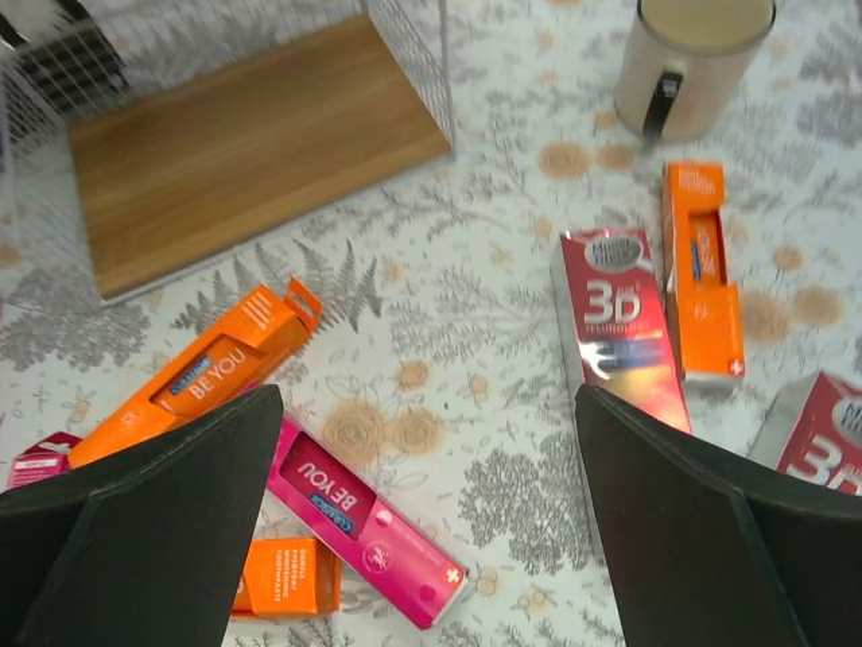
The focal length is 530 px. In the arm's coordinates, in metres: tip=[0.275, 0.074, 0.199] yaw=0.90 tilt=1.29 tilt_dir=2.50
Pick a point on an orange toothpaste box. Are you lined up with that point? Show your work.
Orange toothpaste box: at (291, 576)
Spot straight below the gripper: (462, 486)
Offset right in the picture ≈ -0.089 m
Offset up in the picture ≈ -0.050 m
Picture right, in the arm's axes = (cos(yaw), sin(yaw)) = (cos(0.90), sin(0.90)) = (0.622, 0.783)
Picture up, in the arm's axes = (-sin(yaw), cos(yaw)) = (-0.783, 0.622)
Move = offset right × picture right + offset up × picture up = -0.089 × (0.622, 0.783) + (-0.050) × (-0.783, 0.622) = (-0.016, -0.101) m
Target = tip + move = (0.275, 0.074) + (-0.016, -0.101) = (0.259, -0.027) m
Length of the move = √((-0.016)² + (-0.101)²) = 0.102 m
Lined up (within 0.02 m)? 0.102 ≥ 0.02, so no
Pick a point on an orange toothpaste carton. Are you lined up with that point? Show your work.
Orange toothpaste carton: at (705, 313)
Spot straight below the gripper: (462, 486)
Offset right in the picture ≈ 0.152 m
Offset up in the picture ≈ 0.096 m
Picture right, in the arm's axes = (cos(yaw), sin(yaw)) = (cos(0.90), sin(0.90)) = (0.622, 0.783)
Picture up, in the arm's axes = (-sin(yaw), cos(yaw)) = (-0.783, 0.622)
Move = offset right × picture right + offset up × picture up = 0.152 × (0.622, 0.783) + 0.096 × (-0.783, 0.622) = (0.019, 0.179) m
Target = tip + move = (0.275, 0.074) + (0.019, 0.179) = (0.294, 0.253) m
Length of the move = √(0.019² + 0.179²) = 0.180 m
Lined up (within 0.02 m)? 0.180 ≥ 0.02, so no
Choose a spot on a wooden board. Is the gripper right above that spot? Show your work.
Wooden board: at (193, 169)
Spot straight below the gripper: (462, 486)
Offset right in the picture ≈ -0.213 m
Offset up in the picture ≈ 0.249 m
Picture right, in the arm's axes = (cos(yaw), sin(yaw)) = (cos(0.90), sin(0.90)) = (0.622, 0.783)
Picture up, in the arm's axes = (-sin(yaw), cos(yaw)) = (-0.783, 0.622)
Move = offset right × picture right + offset up × picture up = -0.213 × (0.622, 0.783) + 0.249 × (-0.783, 0.622) = (-0.327, -0.012) m
Target = tip + move = (0.275, 0.074) + (-0.327, -0.012) = (-0.052, 0.062) m
Length of the move = √((-0.327)² + (-0.012)²) = 0.327 m
Lined up (within 0.02 m)? 0.327 ≥ 0.02, so no
